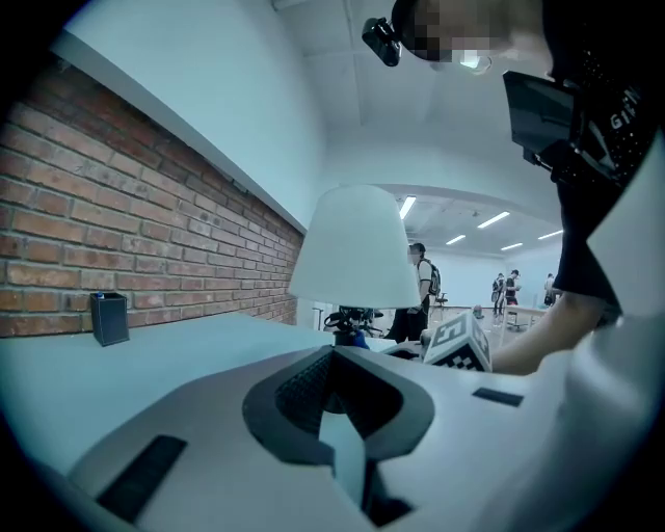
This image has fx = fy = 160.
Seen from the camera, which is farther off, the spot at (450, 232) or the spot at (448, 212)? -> the spot at (450, 232)
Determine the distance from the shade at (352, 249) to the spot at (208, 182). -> 2.6 feet
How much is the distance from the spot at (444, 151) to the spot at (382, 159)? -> 3.0 feet
